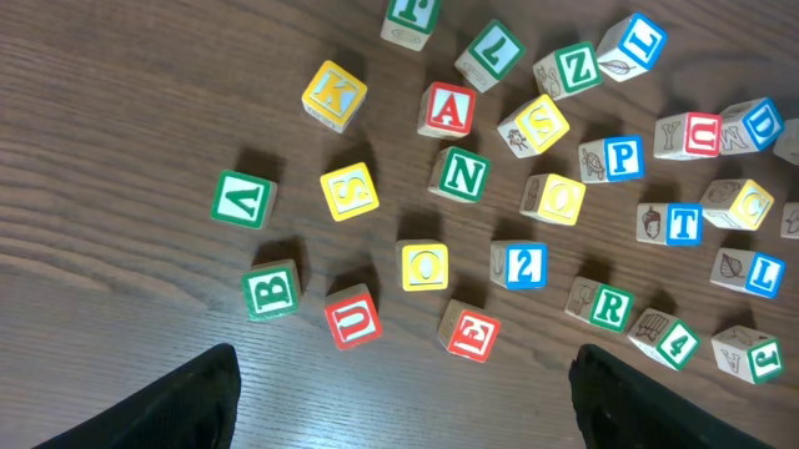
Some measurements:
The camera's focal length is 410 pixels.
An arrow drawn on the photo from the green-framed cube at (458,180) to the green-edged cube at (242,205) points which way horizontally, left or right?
left
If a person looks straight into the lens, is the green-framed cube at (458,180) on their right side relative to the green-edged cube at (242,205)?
no
